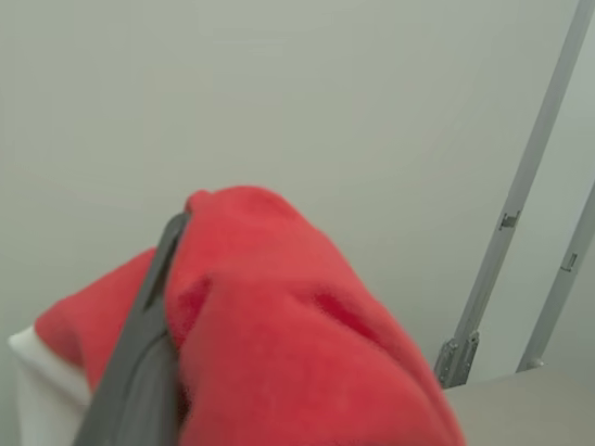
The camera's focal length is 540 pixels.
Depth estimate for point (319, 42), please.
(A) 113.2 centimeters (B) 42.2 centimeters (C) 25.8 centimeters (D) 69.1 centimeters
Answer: (D)
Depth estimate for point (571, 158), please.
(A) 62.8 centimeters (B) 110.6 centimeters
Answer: (B)
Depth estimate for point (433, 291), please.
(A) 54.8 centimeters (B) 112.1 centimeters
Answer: (B)
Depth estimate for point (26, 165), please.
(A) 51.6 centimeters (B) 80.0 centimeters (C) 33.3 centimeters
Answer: (A)
